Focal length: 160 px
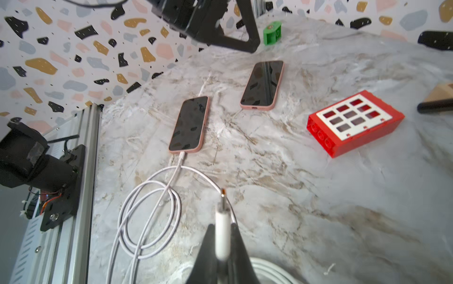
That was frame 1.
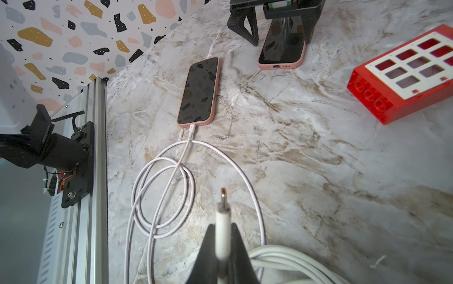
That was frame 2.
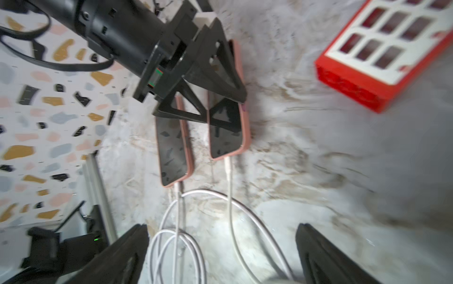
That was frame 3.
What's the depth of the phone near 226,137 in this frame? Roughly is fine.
approx. 0.21 m

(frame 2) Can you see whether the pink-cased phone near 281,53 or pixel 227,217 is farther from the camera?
the pink-cased phone near 281,53

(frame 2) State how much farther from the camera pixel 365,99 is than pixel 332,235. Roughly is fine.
approx. 0.03 m

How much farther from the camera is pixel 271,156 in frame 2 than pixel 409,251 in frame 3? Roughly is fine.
0.10 m

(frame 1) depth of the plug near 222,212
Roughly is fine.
approx. 0.07 m

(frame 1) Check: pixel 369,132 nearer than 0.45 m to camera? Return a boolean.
true

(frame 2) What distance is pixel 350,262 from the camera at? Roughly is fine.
approx. 0.15 m

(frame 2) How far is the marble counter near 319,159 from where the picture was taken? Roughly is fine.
approx. 0.19 m

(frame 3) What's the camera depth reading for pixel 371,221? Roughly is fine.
approx. 0.13 m

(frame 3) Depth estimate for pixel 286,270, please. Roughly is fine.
approx. 0.16 m

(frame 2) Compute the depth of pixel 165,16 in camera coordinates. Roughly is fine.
approx. 0.52 m

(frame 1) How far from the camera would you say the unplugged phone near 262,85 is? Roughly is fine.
approx. 0.36 m

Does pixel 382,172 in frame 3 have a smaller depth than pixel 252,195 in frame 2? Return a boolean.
true

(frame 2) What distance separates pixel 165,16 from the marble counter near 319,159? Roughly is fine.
approx. 0.60 m

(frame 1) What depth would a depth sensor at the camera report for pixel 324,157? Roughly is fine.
approx. 0.24 m

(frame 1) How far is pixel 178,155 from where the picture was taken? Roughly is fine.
approx. 0.33 m

